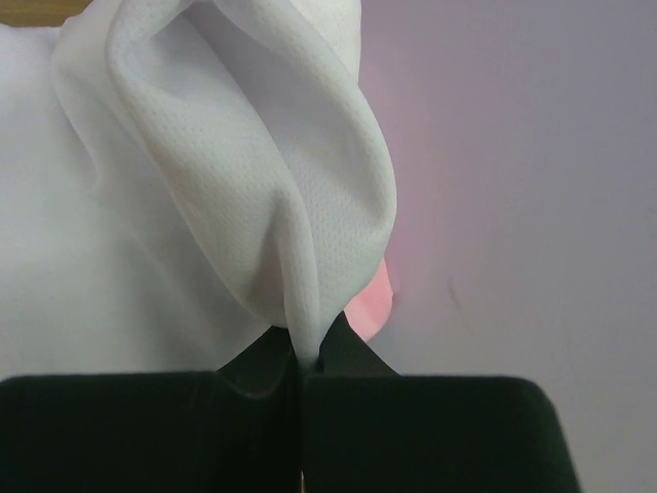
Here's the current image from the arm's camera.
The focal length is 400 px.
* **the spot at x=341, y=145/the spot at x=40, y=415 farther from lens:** spot at x=341, y=145
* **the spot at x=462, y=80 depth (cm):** 20.8
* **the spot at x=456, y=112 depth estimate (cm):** 21.6
